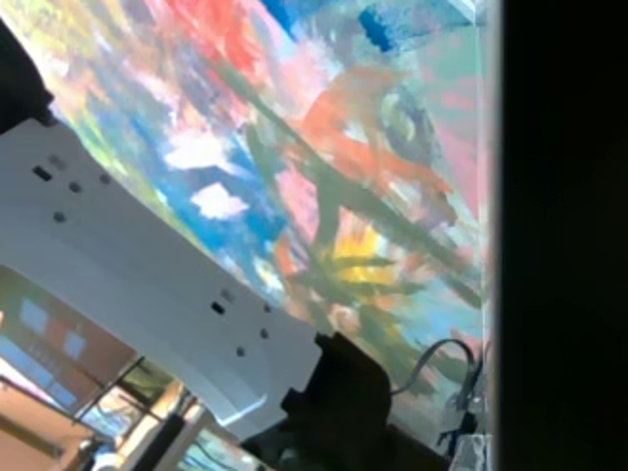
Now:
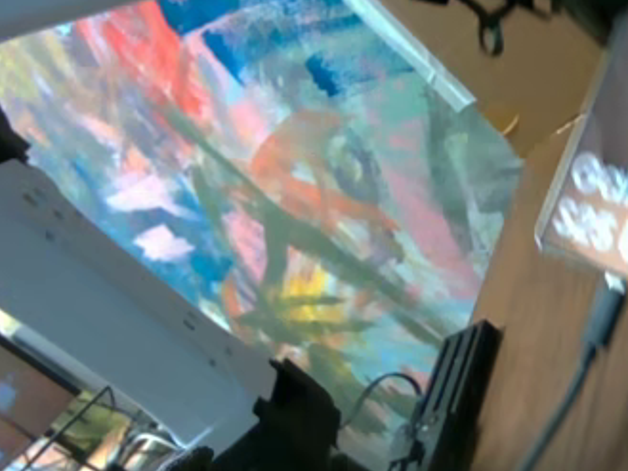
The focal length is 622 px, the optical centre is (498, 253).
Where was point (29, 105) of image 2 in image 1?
[90, 62]
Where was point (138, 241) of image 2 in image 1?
[195, 199]
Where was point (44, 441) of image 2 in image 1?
[111, 388]
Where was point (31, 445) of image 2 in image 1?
[100, 391]
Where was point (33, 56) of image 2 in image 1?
[92, 11]
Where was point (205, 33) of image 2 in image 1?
out of view
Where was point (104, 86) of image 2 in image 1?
[160, 42]
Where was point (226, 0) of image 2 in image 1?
out of view
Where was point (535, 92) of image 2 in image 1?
hidden
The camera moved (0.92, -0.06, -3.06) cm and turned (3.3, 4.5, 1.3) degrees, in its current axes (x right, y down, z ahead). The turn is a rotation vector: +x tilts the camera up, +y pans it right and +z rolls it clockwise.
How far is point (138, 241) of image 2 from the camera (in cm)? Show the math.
Same point in image 1: (195, 199)
Lens distortion: small
Without the rotation = (195, 199) rotated by (-3.3, -4.5, -1.3) degrees = (132, 241)
Disparity in x = 132 - 138 = -6 px, too small to triangulate
Depth by eye ~ 129.7 cm
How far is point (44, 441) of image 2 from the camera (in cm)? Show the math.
Same point in image 1: (111, 388)
Lens distortion: small
Without the rotation = (111, 388) rotated by (-3.3, -4.5, -1.3) degrees = (37, 445)
Disparity in x = 37 - 44 = -7 px, too small to triangulate
Depth by eye ~ 176.7 cm
